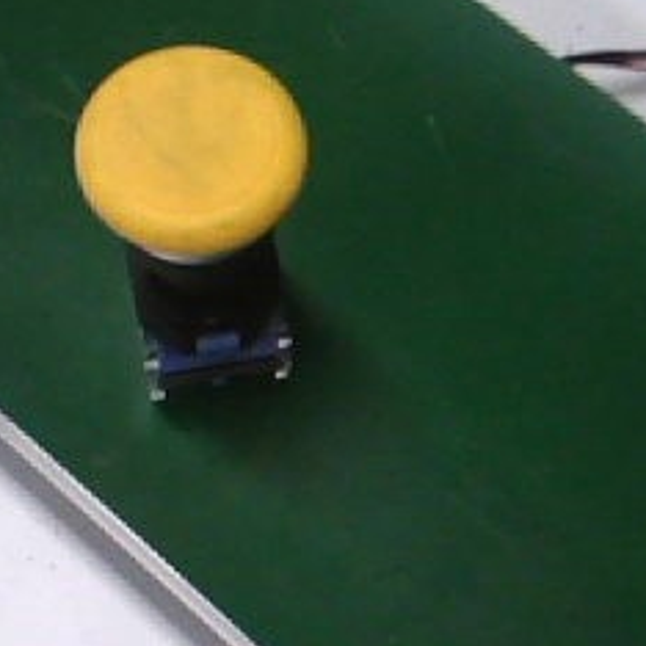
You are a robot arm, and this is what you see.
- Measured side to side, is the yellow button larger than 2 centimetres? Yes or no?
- Yes
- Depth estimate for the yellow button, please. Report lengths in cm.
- 21.3 centimetres
